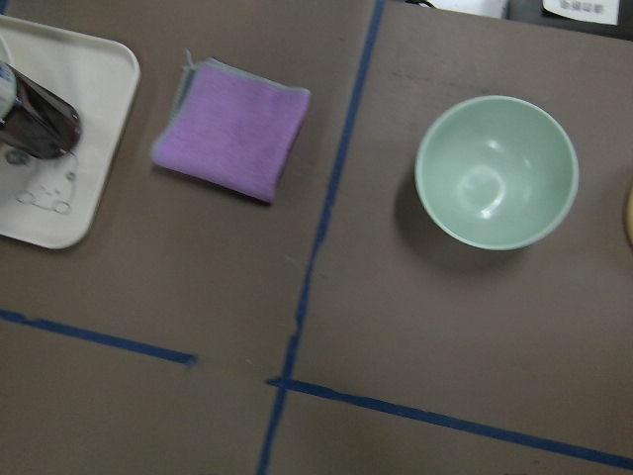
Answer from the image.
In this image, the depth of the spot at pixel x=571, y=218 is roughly 43.0 centimetres.
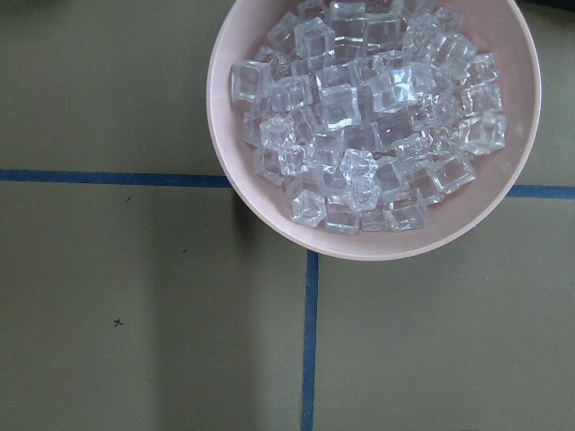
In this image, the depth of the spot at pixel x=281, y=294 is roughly 35.6 centimetres.
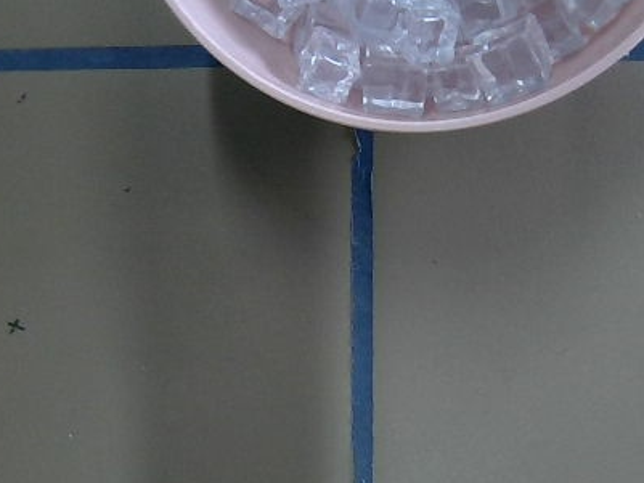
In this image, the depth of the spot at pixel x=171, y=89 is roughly 35.5 centimetres.
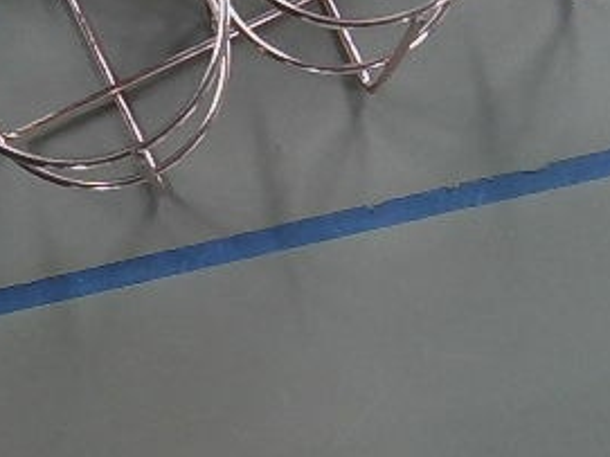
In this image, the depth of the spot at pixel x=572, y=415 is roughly 40.5 centimetres.
